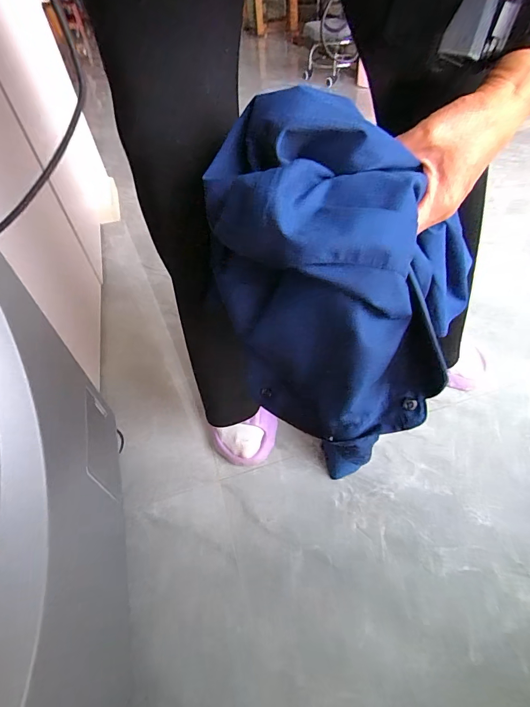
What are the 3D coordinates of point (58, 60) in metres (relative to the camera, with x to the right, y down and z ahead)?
(-0.597, -0.846, 1.059)

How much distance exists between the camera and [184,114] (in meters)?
0.38

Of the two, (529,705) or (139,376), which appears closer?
(529,705)

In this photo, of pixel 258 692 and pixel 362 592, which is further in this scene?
pixel 362 592

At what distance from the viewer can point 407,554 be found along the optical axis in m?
0.50

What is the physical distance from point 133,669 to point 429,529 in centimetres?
41.1

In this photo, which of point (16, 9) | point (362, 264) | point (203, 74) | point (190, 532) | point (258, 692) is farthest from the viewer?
point (16, 9)

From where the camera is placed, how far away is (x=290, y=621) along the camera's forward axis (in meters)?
0.46

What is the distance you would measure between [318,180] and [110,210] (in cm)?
113.6

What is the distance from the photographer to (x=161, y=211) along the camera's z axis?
0.41 metres

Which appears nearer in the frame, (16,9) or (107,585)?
(107,585)

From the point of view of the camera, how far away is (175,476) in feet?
1.99

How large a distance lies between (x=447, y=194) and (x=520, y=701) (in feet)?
1.74

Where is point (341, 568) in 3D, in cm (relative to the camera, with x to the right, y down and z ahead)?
(10.4, 29.0, 49.5)

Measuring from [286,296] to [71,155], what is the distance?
1.21 metres

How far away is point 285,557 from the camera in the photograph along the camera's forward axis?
51.2 centimetres

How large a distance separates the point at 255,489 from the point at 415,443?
273 millimetres

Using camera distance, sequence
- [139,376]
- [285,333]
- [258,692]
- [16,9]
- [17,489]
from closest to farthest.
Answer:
[285,333]
[17,489]
[258,692]
[139,376]
[16,9]

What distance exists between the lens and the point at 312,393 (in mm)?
284

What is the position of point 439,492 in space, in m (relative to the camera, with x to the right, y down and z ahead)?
(0.258, 0.206, 0.544)

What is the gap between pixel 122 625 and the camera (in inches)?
18.01

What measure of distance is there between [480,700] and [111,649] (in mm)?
423

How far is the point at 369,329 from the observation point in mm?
237
